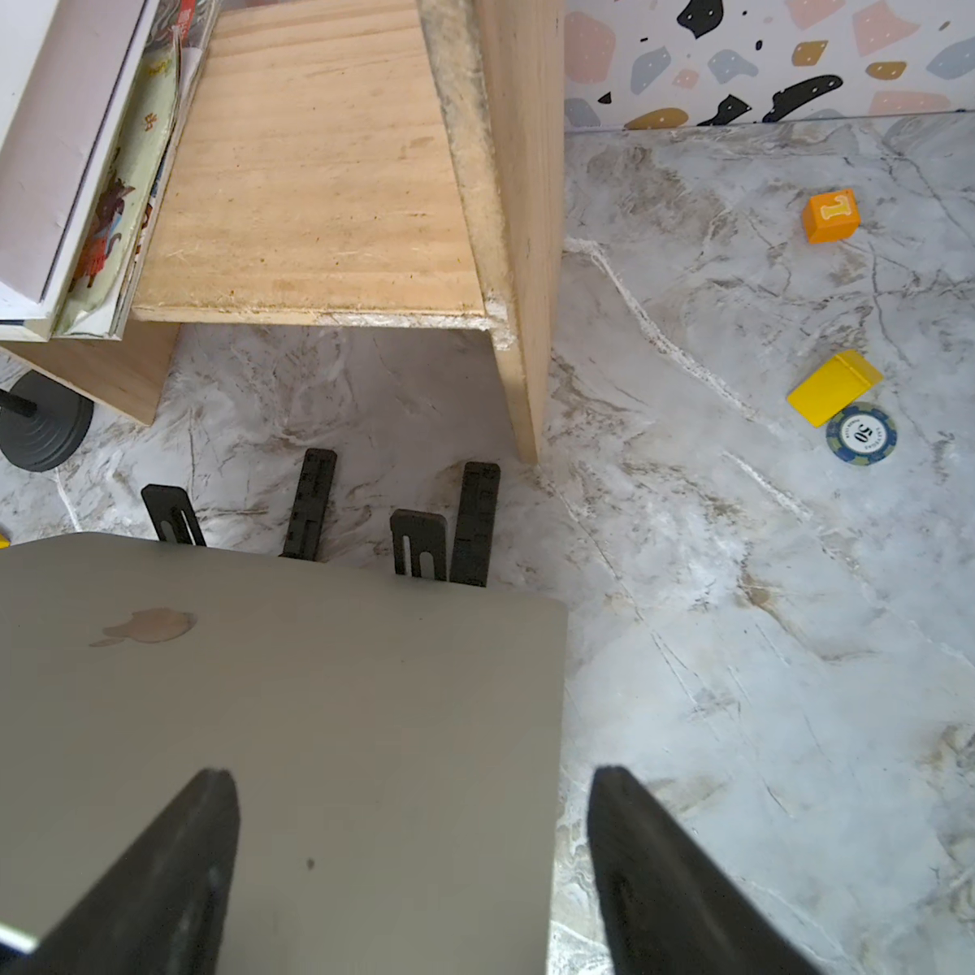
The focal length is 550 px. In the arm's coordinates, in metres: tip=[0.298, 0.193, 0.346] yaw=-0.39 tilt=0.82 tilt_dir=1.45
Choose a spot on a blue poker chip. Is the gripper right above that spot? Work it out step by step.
Blue poker chip: at (863, 435)
Where the gripper would land: (544, 705)
Gap right in the picture ≈ 0.231 m
Gap up in the picture ≈ 0.170 m
Picture right, in the arm's axes = (cos(yaw), sin(yaw)) = (cos(-0.39), sin(-0.39)) = (0.925, -0.380)
Picture up, in the arm's axes = (-sin(yaw), cos(yaw)) = (0.380, 0.925)
Move = gap right × picture right + gap up × picture up = 0.231 × (0.925, -0.380) + 0.170 × (0.380, 0.925) = (0.278, 0.069) m
New position = tip + move = (0.298, 0.193) + (0.278, 0.069) = (0.576, 0.262) m
Distance to move = √(0.278² + 0.069²) = 0.286 m
Lined up (within 0.02 m)? 0.286 ≥ 0.02, so no
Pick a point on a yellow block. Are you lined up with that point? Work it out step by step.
Yellow block: at (847, 374)
Where the gripper would land: (544, 705)
Gap right in the picture ≈ 0.220 m
Gap up in the picture ≈ 0.205 m
Picture right, in the arm's axes = (cos(yaw), sin(yaw)) = (cos(-0.39), sin(-0.39)) = (0.925, -0.380)
Picture up, in the arm's axes = (-sin(yaw), cos(yaw)) = (0.380, 0.925)
Move = gap right × picture right + gap up × picture up = 0.220 × (0.925, -0.380) + 0.205 × (0.380, 0.925) = (0.281, 0.106) m
New position = tip + move = (0.298, 0.193) + (0.281, 0.106) = (0.579, 0.299) m
Distance to move = √(0.281² + 0.106²) = 0.300 m
Lined up (within 0.02 m)? 0.300 ≥ 0.02, so no
